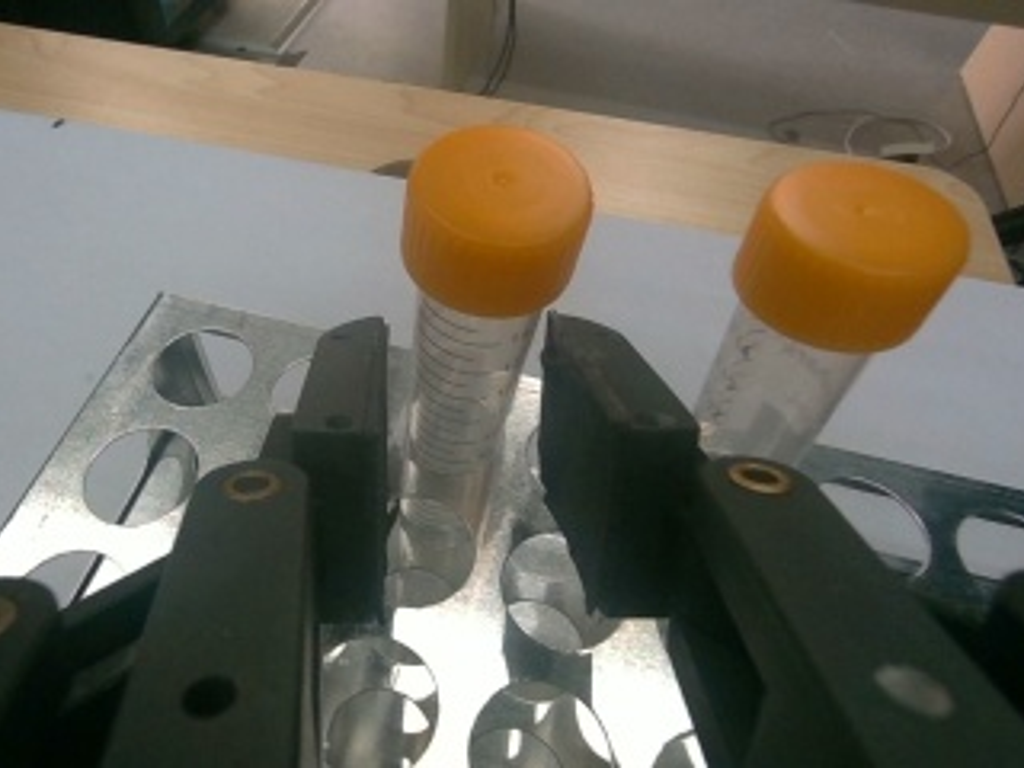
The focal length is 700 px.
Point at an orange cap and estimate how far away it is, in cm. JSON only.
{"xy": [497, 184], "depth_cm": 7.6}
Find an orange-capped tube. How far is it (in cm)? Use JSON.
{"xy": [852, 254], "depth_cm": 7.0}
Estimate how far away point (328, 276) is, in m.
0.24
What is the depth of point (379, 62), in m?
1.63
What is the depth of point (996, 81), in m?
1.53
